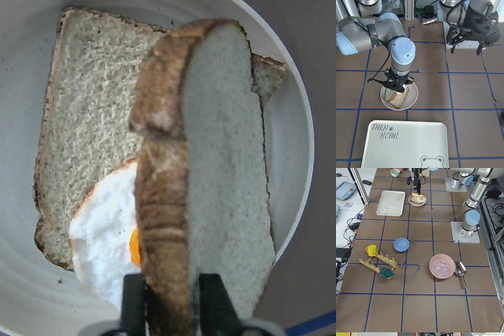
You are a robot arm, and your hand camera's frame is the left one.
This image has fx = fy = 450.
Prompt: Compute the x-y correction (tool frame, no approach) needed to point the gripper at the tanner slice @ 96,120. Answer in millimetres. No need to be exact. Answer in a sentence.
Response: Correction is 33 mm to the left and 61 mm up.

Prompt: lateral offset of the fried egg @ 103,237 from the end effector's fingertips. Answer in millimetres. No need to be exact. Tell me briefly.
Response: About 30 mm to the left, I think.

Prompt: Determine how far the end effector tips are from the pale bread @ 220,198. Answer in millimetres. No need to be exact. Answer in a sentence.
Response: The fingertips are 41 mm from the pale bread @ 220,198.

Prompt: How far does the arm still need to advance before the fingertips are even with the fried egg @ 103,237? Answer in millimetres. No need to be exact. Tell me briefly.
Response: Close to 63 mm.

